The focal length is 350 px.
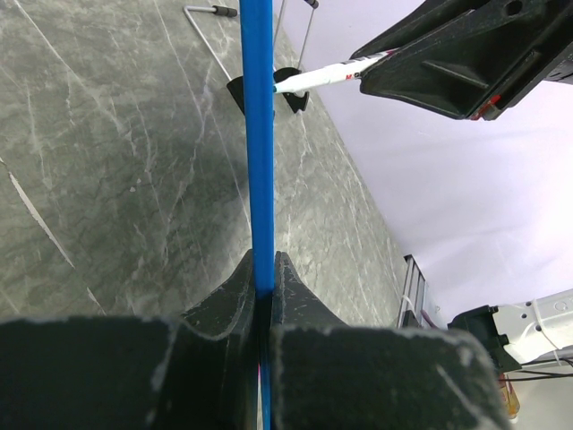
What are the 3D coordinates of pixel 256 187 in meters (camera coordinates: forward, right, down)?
(0.076, -0.006, -0.006)

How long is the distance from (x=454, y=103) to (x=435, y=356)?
224 millimetres

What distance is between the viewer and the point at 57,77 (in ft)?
0.80

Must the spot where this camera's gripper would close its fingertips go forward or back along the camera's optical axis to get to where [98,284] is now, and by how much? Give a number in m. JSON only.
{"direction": "forward", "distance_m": 0.064}

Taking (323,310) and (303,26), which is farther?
(303,26)

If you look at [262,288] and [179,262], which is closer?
[262,288]

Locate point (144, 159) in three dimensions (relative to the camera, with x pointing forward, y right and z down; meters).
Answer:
(0.280, -0.113, -0.047)

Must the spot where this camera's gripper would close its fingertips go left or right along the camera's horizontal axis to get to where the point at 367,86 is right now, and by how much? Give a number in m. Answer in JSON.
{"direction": "right", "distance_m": 0.051}

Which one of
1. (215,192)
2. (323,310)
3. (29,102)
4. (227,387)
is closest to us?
(227,387)

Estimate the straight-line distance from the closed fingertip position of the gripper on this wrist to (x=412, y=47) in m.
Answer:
0.14

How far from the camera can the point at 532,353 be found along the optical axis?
0.44 metres

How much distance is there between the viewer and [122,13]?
0.32 m

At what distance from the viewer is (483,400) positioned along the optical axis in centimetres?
3.1

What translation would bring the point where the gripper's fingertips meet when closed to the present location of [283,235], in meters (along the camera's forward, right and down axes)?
(0.254, 0.004, 0.003)

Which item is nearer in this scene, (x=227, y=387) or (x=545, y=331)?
(x=227, y=387)

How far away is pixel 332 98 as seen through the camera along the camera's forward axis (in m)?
0.72

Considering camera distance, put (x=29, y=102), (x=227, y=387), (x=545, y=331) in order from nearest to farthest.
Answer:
1. (x=227, y=387)
2. (x=29, y=102)
3. (x=545, y=331)

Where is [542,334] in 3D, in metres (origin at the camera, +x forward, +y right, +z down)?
(0.428, 0.318, 0.145)

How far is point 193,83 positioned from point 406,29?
248mm

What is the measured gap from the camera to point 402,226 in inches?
30.77

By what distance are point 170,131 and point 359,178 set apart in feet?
1.54

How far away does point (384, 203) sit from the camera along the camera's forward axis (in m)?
0.78

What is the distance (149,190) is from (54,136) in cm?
7.1

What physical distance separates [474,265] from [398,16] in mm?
531

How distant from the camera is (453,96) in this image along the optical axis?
21.5 centimetres

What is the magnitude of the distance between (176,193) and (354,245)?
34.0 centimetres

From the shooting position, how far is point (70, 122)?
0.782 ft
